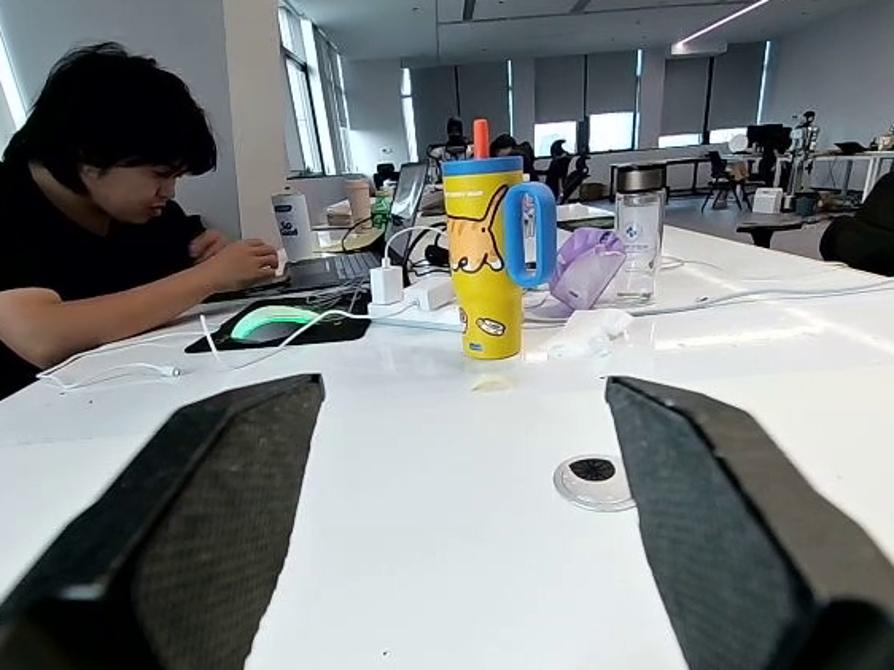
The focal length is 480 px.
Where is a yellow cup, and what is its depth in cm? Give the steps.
Location: (485, 194)
Endpoints: (496, 158), (512, 355)
Apparent span = sqrt((512 - 496)^2 + (355 - 158)^2) = 198 px
Real span ≈ 20.6 cm
Depth = focal length * real span / apparent span = 480 * 20.6 / 198 = 49.9 cm
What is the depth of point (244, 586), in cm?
6.9
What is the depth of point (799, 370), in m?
0.449
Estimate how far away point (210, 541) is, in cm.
6.2
